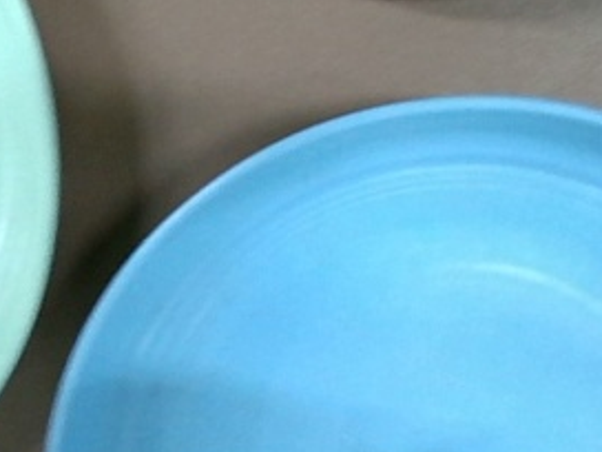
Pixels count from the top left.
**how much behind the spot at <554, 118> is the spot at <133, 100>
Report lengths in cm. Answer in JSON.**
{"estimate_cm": 3}

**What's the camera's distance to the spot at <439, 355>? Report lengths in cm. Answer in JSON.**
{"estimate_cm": 21}

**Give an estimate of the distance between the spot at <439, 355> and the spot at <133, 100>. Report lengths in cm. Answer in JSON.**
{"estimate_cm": 10}

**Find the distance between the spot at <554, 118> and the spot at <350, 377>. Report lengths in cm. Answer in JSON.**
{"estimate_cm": 8}

